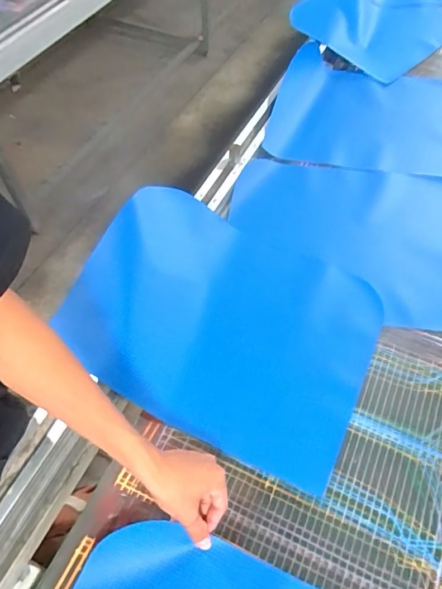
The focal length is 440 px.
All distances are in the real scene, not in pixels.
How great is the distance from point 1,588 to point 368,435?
0.498m

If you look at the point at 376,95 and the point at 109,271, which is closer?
the point at 109,271

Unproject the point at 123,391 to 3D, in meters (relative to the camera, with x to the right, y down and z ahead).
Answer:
(-0.138, 0.137, 0.623)

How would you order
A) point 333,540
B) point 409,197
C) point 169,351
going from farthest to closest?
point 409,197
point 169,351
point 333,540

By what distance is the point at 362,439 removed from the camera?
608 millimetres

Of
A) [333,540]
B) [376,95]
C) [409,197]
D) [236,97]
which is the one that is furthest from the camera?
[236,97]

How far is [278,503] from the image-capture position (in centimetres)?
56.4

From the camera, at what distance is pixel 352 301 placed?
0.735m

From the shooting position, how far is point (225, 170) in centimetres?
88.3

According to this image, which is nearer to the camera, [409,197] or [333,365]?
[333,365]

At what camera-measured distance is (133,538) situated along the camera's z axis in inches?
20.76

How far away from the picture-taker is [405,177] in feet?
2.949

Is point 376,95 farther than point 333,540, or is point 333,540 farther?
point 376,95

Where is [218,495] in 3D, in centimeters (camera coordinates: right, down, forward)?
(-0.3, 23.9, 52.4)

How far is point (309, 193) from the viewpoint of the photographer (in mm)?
867

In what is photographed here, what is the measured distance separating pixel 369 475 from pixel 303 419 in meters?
0.111

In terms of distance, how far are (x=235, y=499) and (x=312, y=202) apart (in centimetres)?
54.8

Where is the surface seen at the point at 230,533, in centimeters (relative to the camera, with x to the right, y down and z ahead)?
(1.2, 29.6, 54.5)

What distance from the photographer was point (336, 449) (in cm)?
60.2

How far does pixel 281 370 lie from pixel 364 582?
28.3 cm

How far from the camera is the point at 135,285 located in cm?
69.5

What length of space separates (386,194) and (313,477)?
55.9 centimetres

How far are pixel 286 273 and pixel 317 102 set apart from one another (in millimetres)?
555
